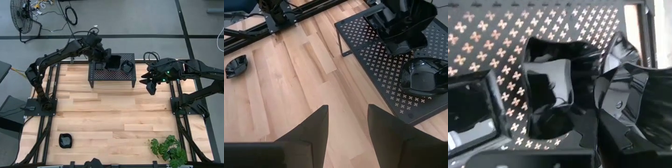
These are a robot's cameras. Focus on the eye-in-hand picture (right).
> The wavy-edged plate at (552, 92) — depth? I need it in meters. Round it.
0.19m.
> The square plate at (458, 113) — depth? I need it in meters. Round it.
0.13m.
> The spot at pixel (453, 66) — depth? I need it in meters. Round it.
0.14m.
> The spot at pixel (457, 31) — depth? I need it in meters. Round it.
0.14m.
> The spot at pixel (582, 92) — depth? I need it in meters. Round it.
0.19m.
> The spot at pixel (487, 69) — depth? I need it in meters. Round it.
0.15m.
